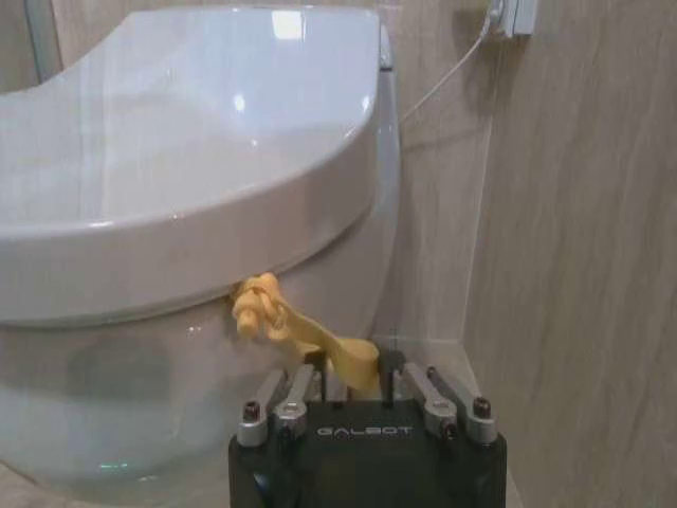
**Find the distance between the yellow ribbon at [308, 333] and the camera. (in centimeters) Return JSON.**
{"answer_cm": 20.3}

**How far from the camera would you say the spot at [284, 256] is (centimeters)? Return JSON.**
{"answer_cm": 22.1}

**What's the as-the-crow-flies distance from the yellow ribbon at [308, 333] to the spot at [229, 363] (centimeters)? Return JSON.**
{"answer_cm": 4.9}

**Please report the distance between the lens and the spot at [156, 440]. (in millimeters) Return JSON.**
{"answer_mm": 194}

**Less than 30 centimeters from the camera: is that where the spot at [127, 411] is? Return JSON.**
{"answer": true}

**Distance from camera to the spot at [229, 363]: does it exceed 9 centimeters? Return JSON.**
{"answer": true}

